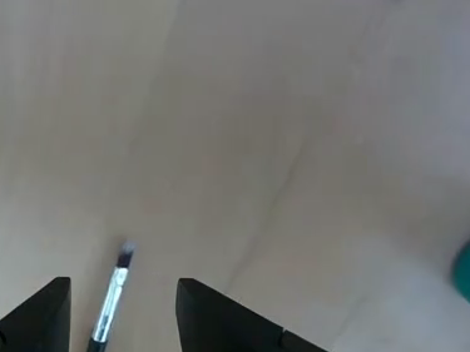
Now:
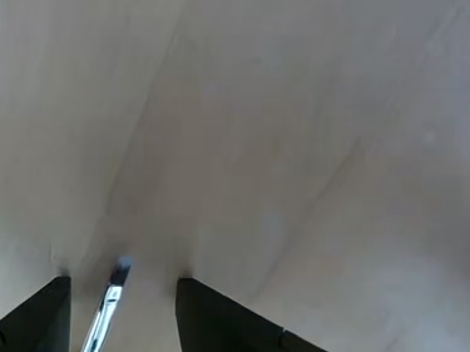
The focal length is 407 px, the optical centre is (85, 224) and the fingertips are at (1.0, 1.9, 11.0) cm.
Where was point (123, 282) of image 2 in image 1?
[128, 265]
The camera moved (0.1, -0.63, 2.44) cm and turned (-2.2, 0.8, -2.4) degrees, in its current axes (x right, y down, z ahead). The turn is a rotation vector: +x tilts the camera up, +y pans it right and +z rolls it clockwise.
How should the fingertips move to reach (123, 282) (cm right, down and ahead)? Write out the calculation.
In image 1: (128, 265)
Lens distortion: small
Corrected for the turn = (128, 265) rotated by (2.2, -0.8, 2.4) degrees = (121, 251)
Disparity in y = 251 − 282 = -31 px
Pixels from centre = 251 − 224 = 27 px
Depth = (focal length × move down − pixels from centre × move ahead) / disparity = (407 × (-0.63) − 27 × 2.44) / (-31) = (-256.41 − 65.88) / (-31) = -322.29 / (-31) = 10.4 cm
Right of the camera = (x − centre x) × depth / focal length = (123 − 85) × 10.4 / 407 = 1.0 cm
Down from the camera = (y − centre y) × depth / focal length = (282 − 224) × 10.4 / 407 = 1.5 cm
From the fingertips = (right, down, depth) − fingertips = (1.0, 1.5, 10.4) − (1.0, 1.9, 11.0) = (0.0, -0.4, -0.6) cm
Between the fingers? yes
